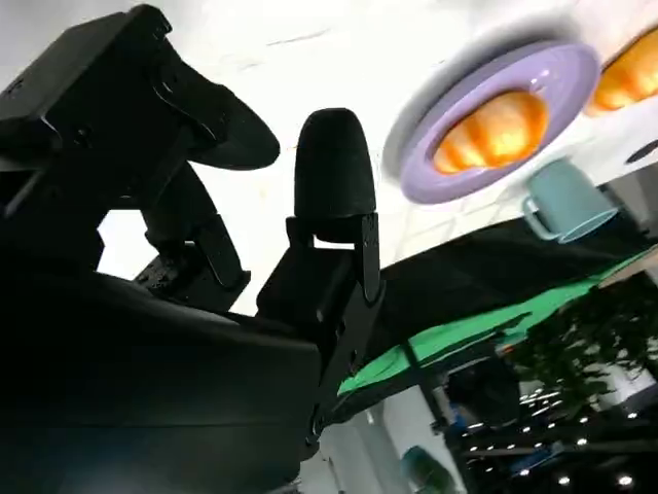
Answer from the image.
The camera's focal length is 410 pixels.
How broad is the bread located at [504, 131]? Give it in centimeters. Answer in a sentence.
A grasp on the bread located at [504, 131] requires a jaw opening of about 5.6 centimeters.
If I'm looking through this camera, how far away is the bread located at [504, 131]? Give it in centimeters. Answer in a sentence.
The range from the camera to the bread located at [504, 131] is 33.5 centimeters.
